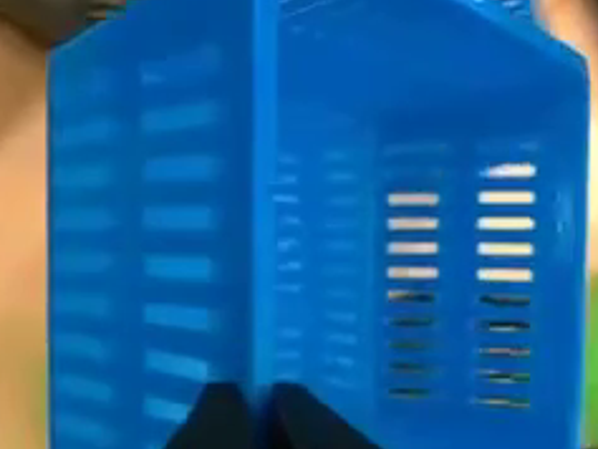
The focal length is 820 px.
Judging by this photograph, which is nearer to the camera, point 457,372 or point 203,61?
point 203,61

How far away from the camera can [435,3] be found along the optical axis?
161 mm

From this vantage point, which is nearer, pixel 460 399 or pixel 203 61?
pixel 203 61

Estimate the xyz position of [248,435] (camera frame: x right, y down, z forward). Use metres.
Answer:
(-0.006, 0.023, 0.087)

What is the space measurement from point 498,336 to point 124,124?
134 mm

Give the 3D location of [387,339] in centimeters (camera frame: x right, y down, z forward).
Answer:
(2.5, 3.4, 24.2)

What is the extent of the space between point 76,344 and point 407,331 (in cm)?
12.4

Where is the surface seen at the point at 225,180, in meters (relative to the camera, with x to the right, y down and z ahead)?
(-0.010, -0.006, 0.113)

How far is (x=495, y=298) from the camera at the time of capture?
0.752ft

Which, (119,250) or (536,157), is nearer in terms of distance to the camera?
(119,250)

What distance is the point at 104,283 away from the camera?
13.2cm

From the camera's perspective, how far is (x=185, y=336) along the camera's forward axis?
0.384 ft

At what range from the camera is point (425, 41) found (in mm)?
182

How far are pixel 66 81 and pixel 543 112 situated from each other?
13.2 centimetres

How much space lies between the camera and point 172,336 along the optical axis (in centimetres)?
11.9

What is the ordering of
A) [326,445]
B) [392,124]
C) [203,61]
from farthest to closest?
[392,124]
[203,61]
[326,445]

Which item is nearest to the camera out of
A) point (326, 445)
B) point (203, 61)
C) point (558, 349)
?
point (326, 445)

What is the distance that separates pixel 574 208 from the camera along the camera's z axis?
22.2 centimetres

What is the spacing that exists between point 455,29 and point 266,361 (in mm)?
98

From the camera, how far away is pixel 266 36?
0.113 meters

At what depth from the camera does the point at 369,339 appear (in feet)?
0.784

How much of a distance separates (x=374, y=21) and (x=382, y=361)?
0.109 m

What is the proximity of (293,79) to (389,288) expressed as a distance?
2.92 inches
